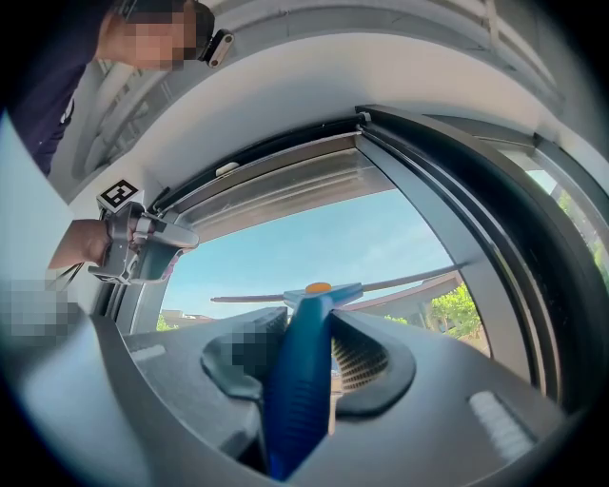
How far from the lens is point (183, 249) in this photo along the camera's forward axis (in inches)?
8.03

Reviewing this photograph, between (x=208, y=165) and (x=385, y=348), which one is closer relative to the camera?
(x=385, y=348)

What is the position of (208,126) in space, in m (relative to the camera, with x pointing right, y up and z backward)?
(-0.335, 0.391, -0.355)

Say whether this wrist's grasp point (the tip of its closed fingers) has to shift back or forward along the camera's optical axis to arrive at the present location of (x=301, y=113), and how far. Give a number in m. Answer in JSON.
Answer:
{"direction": "forward", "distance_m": 0.267}

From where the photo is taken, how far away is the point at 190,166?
0.451 meters

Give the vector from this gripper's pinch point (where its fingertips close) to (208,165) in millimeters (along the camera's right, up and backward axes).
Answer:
(-378, 349, -356)

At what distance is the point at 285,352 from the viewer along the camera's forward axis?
72 mm

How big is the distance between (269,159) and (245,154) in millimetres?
72

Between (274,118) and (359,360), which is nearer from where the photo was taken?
(359,360)

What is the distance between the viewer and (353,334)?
68 mm

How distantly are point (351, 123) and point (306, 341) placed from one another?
456 millimetres

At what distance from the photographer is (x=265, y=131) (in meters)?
0.408

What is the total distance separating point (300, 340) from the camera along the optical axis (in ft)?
0.252

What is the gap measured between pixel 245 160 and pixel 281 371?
1.469ft

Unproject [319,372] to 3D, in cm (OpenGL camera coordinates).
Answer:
(0.7, -7.3, -6.2)

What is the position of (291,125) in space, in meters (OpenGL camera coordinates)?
(-0.050, 0.383, -0.400)

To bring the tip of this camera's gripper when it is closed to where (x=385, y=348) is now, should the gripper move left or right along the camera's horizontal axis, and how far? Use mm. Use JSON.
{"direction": "right", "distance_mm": 40}

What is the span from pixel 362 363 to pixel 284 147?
0.437 meters

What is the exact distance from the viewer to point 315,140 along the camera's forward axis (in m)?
0.336

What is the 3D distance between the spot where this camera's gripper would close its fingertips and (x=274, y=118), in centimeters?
53.3

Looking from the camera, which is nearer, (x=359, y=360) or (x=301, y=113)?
(x=359, y=360)

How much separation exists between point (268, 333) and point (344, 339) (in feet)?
0.147

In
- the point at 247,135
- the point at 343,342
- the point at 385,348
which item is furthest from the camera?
the point at 247,135

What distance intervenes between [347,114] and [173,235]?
1.897 ft

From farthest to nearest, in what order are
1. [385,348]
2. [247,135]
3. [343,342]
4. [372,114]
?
[247,135]
[372,114]
[343,342]
[385,348]

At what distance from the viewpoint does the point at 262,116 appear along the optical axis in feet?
1.207

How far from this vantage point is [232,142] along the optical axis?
1.368 feet
